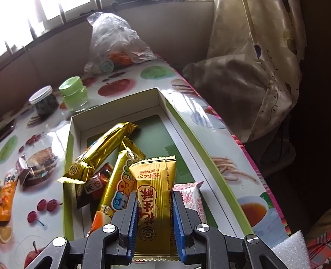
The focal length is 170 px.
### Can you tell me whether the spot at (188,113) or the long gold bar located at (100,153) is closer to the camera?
long gold bar located at (100,153)

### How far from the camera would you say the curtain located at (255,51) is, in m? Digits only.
0.405

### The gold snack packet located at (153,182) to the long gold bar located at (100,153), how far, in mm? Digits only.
85

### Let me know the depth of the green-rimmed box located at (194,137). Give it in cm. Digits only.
17.0

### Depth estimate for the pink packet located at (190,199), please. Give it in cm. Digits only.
13.4

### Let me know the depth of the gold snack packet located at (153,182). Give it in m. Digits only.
0.112

